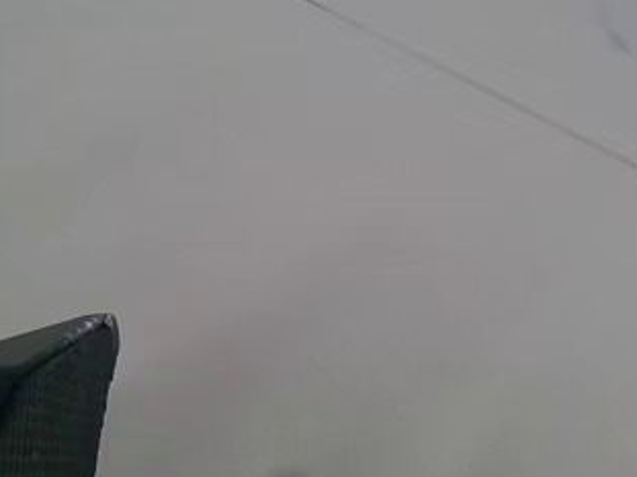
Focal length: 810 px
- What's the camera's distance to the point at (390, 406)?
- about 15cm
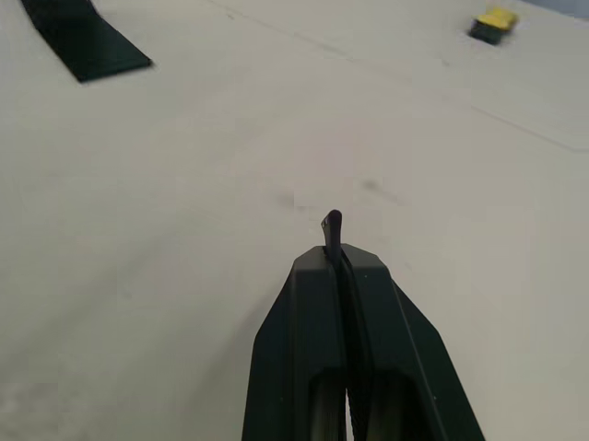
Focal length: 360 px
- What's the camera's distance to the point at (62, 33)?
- about 28cm
